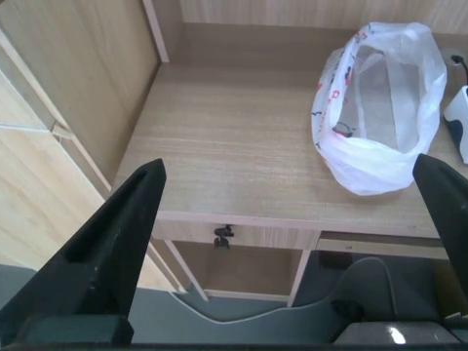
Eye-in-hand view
the bag located at [380, 88] span across: 19.4 centimeters
the bag located at [380, 88] distance from lens: 59.9 centimeters
